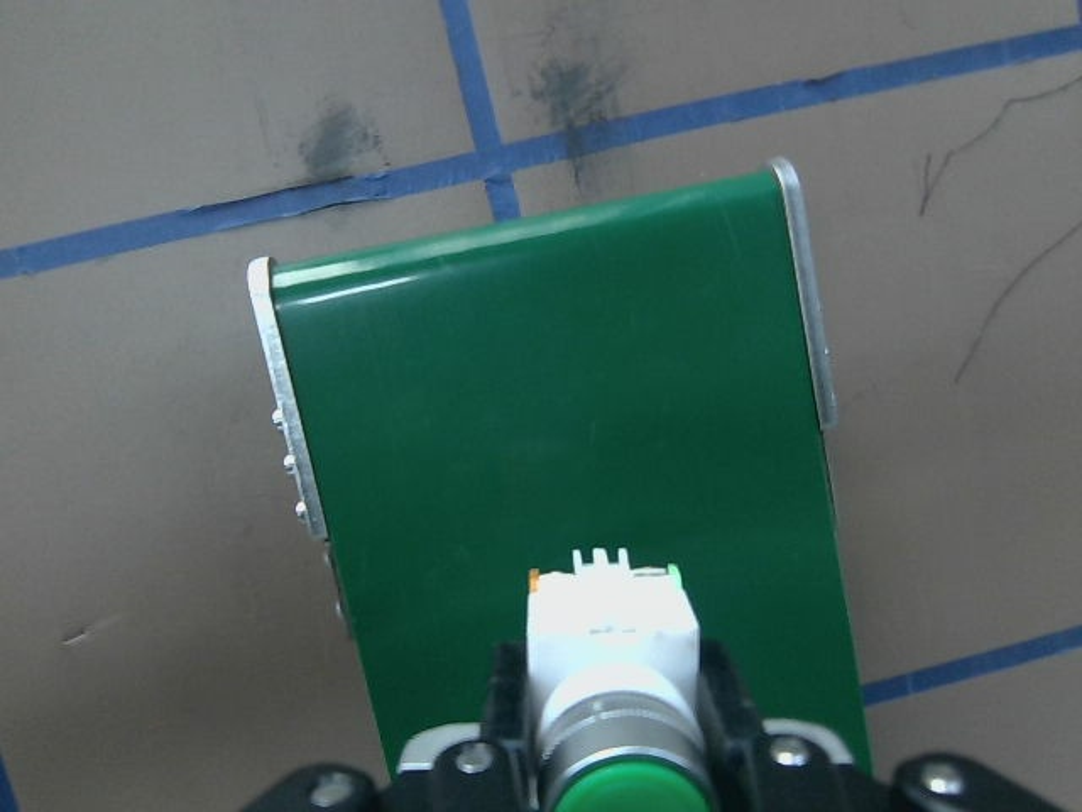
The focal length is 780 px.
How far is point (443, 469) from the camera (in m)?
0.22
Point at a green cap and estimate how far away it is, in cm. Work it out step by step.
Pixel: (634, 789)
Edges: (570, 785), (694, 785)
Span in the image = 694 - 570 = 124 px
Real span ≈ 1.7 cm
Distance = focal length * real span / span in the image = 780 * 1.7 / 124 = 10.7 cm
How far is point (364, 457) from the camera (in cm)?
21.5
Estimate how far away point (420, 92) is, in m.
0.27
